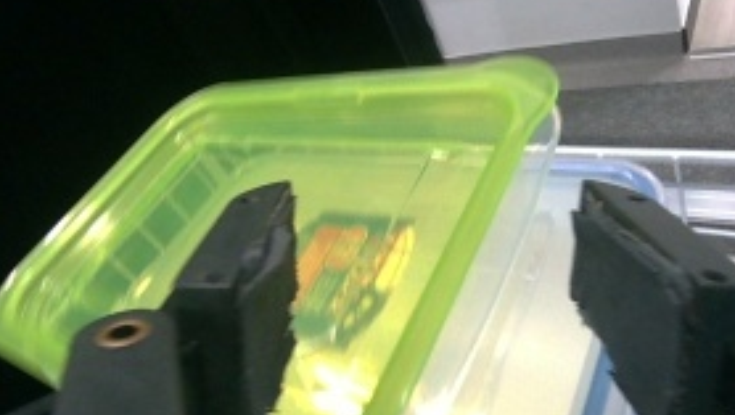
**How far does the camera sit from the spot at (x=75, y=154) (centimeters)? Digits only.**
114.1

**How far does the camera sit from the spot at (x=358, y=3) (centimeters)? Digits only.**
135.9

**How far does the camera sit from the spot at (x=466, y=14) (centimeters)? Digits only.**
177.6

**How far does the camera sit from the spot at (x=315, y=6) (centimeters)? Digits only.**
140.4

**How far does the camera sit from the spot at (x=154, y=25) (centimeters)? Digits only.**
122.8

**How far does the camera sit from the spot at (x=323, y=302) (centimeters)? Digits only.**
18.8

